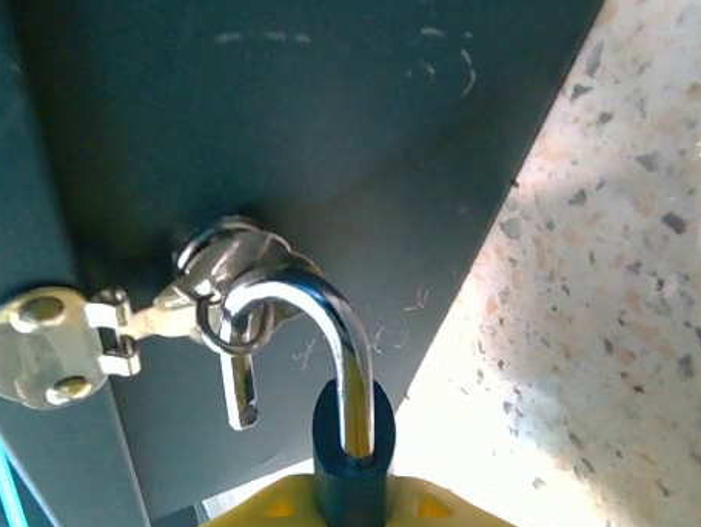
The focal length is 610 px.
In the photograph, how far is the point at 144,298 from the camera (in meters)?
0.074

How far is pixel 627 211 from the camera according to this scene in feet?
0.234

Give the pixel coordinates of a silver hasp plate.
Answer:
(50, 353)

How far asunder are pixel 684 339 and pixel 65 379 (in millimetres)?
73

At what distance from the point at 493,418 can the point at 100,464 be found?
0.067 meters

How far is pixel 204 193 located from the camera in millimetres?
67

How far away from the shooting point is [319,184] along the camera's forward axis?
0.239ft

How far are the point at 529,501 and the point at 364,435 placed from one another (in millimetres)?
47

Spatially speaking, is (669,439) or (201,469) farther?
(201,469)

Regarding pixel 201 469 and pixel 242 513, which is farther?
pixel 201 469

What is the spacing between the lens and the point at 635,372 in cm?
7.5

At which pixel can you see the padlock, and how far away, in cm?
(353, 438), 7.2 cm

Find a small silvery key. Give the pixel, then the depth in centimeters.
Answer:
[242,376], 8.3 centimeters

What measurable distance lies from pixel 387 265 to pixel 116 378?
42 millimetres

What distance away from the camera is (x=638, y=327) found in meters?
0.073

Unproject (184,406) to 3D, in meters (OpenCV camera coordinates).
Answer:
(-0.027, 0.023, 0.096)

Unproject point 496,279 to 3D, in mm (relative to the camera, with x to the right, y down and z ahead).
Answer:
(24, 3, 97)

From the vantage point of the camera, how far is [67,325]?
6.7 cm

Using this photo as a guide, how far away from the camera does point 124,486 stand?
0.104 m
